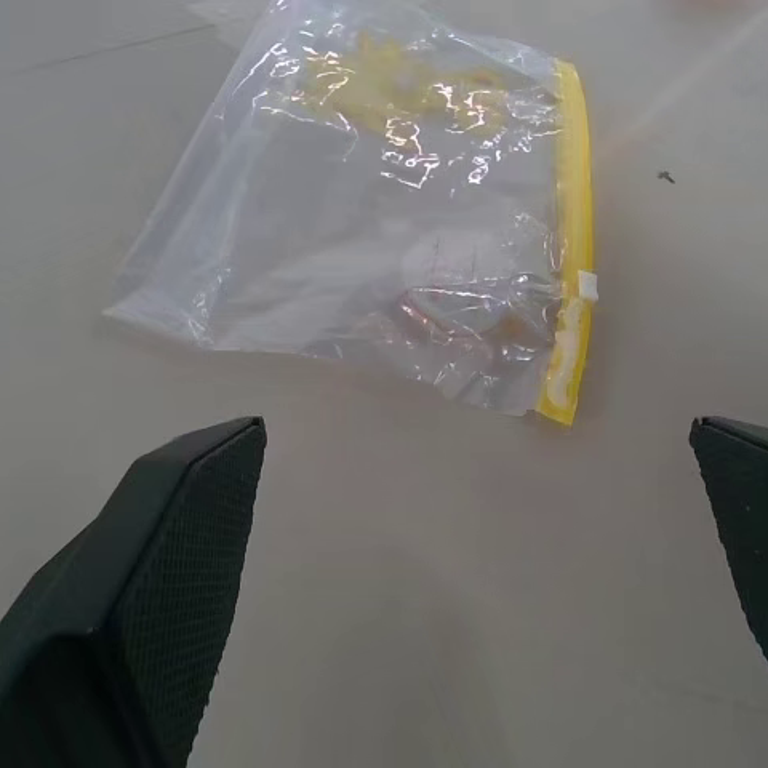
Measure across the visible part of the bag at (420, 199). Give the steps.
Real size ≈ 14.5 cm
Edges: (187, 150), (589, 236)
Size in pixels = √((589 - 187)² + (236 - 150)²) = 411 px
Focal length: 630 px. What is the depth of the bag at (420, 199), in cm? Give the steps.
Distance = focal length × real size / size in pixels = 630 × 14.5 / 411 = 22.2 cm
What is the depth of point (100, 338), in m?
0.167
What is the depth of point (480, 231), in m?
0.217
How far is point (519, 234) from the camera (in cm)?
21.9
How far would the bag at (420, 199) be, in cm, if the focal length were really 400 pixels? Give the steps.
Distance = focal length × real size / size in pixels = 400 × 14.5 / 411 = 14.1 cm
